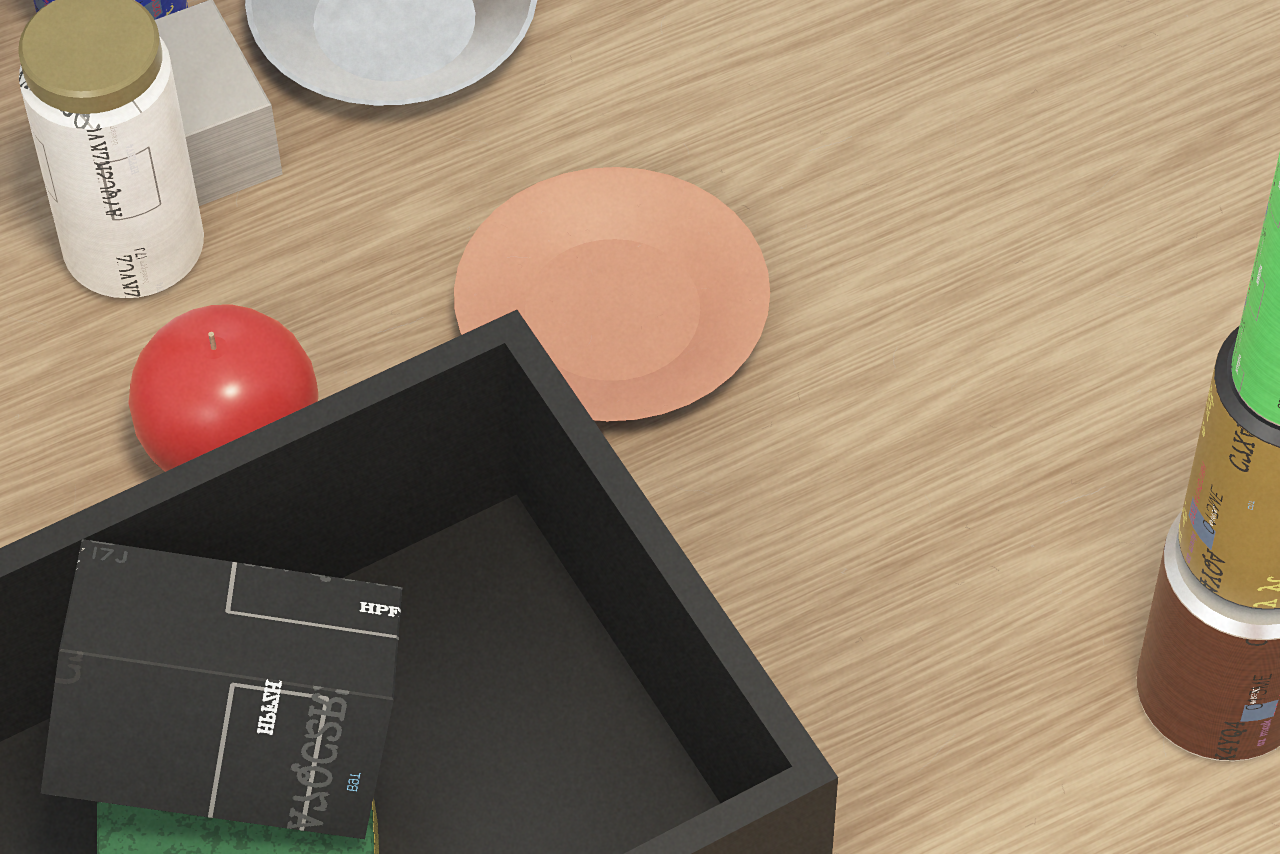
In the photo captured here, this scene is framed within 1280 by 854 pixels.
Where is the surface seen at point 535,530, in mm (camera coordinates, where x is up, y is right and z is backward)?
(-46, -47, -1506)

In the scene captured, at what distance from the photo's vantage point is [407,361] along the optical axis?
141.5 cm

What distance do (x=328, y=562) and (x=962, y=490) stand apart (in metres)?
0.287

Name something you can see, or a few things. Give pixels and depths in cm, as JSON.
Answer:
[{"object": "box", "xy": [222, 690], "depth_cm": 131.3}, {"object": "block", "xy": [219, 104], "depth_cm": 158.1}]

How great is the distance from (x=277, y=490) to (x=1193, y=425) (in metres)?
0.425

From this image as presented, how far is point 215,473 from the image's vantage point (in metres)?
1.385

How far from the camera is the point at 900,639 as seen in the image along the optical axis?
1475 mm

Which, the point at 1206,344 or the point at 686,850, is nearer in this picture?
the point at 686,850

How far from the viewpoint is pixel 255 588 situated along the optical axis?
135.4cm

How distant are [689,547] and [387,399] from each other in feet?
0.568

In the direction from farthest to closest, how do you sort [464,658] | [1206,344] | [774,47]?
[774,47]
[1206,344]
[464,658]

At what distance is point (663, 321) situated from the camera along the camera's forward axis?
1.569 meters

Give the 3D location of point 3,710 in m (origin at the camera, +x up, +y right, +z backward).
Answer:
(-0.121, -0.271, -1.431)

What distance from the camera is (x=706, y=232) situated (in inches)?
62.49

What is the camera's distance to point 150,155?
1505 mm

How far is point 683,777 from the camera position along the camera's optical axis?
1.435m

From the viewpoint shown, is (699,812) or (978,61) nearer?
(699,812)

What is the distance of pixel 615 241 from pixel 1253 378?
43.2cm
